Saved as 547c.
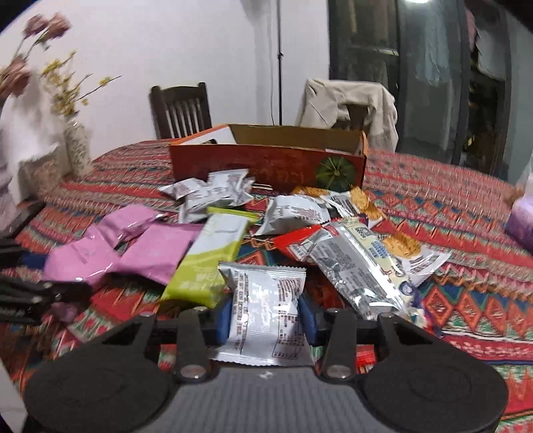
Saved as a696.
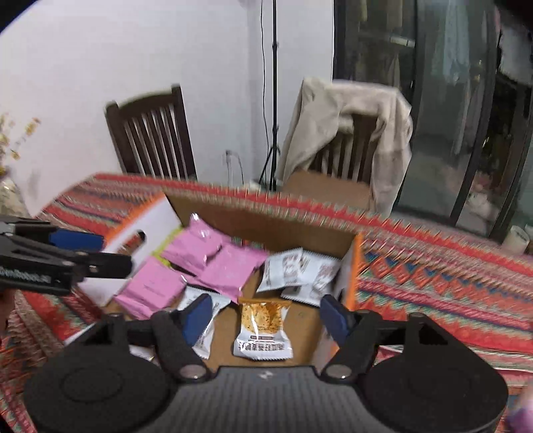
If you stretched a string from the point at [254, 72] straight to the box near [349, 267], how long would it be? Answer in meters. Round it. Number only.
1.72

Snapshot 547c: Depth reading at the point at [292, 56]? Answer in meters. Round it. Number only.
1.52

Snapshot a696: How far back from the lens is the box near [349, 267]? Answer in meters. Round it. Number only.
0.28

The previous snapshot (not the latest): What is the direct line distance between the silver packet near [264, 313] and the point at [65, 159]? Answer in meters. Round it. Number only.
0.81

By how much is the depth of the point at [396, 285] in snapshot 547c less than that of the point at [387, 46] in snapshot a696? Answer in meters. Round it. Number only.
0.98

